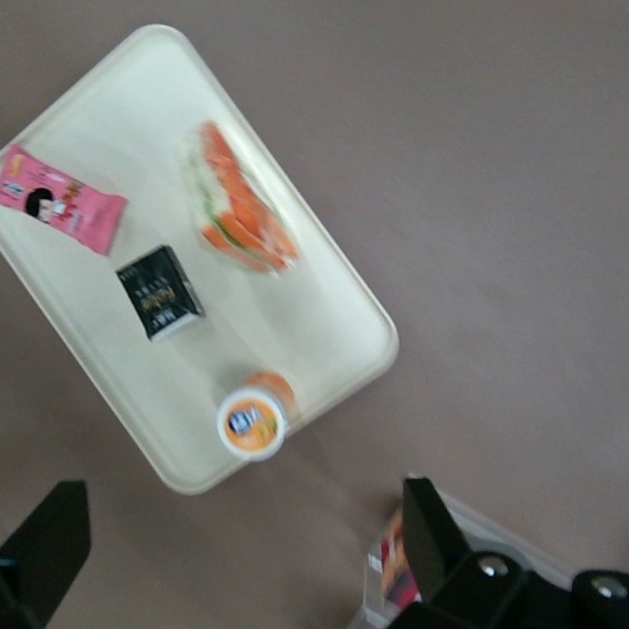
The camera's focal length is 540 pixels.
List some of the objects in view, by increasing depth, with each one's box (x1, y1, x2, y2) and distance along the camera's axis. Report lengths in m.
1. orange bottle: [217, 372, 296, 461]; 0.424 m
2. black small box: [117, 245, 203, 342]; 0.483 m

